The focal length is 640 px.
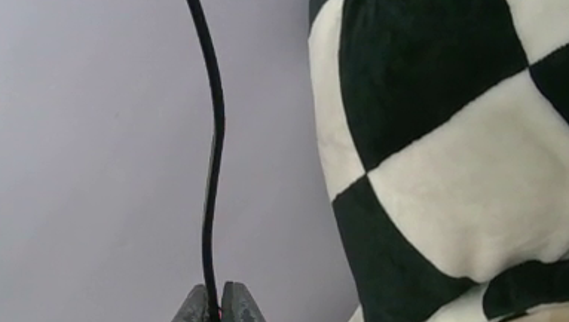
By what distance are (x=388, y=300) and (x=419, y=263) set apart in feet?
0.211

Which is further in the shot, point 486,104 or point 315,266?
point 315,266

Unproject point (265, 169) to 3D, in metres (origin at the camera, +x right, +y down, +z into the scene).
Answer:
(-0.021, 0.010, 0.661)

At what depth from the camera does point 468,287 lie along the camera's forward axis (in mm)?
498

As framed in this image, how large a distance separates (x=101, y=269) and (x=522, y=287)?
0.418m

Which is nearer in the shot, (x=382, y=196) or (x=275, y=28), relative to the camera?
(x=382, y=196)

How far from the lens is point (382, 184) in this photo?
18.12 inches

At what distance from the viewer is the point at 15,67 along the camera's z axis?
0.620m

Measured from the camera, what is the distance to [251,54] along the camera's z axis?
638 mm

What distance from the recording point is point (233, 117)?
2.125 feet

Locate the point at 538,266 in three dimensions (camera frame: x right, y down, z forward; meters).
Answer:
(0.175, 0.074, 0.453)

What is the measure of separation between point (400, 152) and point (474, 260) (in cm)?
9.6

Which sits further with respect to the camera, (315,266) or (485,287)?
(315,266)

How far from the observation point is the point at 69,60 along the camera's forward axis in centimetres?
62.3

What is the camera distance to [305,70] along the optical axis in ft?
2.118

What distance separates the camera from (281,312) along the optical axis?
2.277 ft

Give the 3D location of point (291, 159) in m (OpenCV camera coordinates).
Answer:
(0.006, -0.001, 0.661)

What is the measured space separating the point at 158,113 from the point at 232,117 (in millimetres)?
74

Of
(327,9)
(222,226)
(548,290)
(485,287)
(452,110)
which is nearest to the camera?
(452,110)

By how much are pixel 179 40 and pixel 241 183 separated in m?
0.155

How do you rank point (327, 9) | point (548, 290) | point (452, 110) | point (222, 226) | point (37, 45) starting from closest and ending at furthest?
point (452, 110) < point (548, 290) < point (327, 9) < point (37, 45) < point (222, 226)

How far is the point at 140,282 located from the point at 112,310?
0.046m

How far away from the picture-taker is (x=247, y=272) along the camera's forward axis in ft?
2.245
